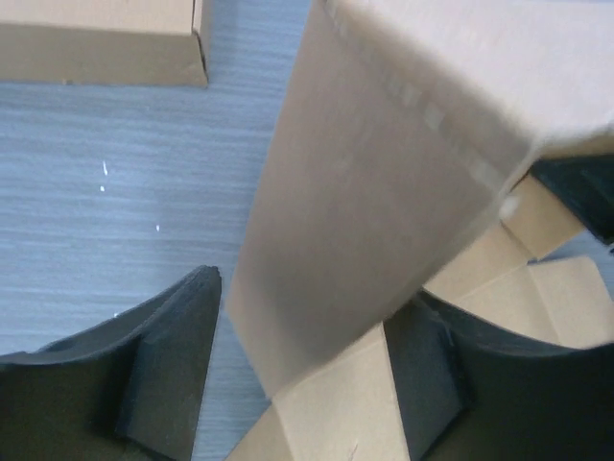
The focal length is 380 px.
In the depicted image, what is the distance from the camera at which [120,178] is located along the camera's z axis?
0.30 metres

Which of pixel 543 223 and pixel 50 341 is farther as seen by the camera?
pixel 543 223

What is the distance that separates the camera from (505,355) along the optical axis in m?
0.06

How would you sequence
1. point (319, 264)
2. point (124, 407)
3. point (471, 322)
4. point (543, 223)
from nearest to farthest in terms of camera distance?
point (124, 407) → point (471, 322) → point (319, 264) → point (543, 223)

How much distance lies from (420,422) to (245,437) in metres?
0.21

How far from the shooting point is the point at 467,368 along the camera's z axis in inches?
2.81

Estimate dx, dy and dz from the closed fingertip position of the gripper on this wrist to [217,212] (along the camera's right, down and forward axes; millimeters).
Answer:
(-71, -34, 159)

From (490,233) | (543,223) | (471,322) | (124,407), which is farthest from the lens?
(490,233)

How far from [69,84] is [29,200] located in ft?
0.34

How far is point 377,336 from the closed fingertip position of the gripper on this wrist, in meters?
0.17

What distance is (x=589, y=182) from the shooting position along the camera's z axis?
0.26m

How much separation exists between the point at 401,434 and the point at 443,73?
10.77 inches

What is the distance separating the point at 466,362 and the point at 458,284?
263 mm

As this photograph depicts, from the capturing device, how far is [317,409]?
27.8cm

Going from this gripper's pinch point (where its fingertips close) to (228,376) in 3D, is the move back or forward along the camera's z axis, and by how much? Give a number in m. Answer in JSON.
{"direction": "forward", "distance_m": 0.132}

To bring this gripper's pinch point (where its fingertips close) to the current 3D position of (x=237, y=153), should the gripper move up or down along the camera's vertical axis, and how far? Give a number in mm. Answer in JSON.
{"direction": "up", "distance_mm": 86}

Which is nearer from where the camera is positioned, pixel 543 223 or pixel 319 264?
pixel 319 264

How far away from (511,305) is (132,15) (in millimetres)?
378

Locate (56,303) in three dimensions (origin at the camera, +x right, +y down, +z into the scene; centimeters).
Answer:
(-18.7, 5.3, 27.7)

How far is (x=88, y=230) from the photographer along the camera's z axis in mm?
292

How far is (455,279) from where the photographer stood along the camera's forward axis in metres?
0.32

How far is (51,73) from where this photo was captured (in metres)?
0.30

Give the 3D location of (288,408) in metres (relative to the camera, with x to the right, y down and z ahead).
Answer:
(-0.014, 0.129, 0.275)

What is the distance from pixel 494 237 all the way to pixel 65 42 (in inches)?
14.92

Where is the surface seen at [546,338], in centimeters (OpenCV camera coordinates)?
(20.4, 9.1, 31.9)

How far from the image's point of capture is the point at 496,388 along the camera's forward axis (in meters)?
0.06

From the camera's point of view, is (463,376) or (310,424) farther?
(310,424)
